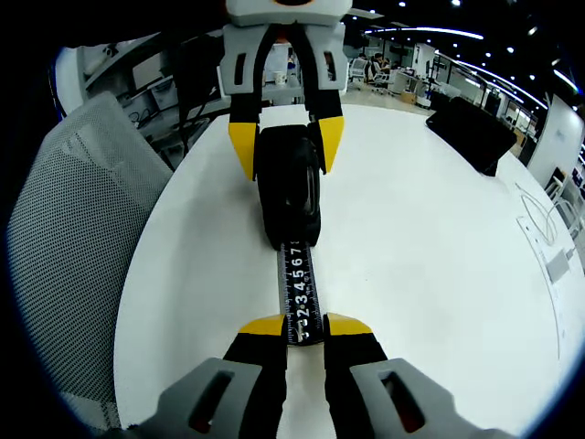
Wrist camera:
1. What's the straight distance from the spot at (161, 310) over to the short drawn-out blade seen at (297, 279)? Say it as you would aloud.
Five inches
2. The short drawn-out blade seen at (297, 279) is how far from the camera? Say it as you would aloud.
Five inches
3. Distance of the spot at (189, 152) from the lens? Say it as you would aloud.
Twelve inches
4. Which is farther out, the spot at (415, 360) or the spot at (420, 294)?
The spot at (420, 294)
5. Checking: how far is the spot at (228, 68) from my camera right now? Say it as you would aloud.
Four inches
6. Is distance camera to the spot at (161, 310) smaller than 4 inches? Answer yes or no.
No
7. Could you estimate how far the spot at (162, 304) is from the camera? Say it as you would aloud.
Five inches
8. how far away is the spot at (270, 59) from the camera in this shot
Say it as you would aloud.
Thirty-two inches
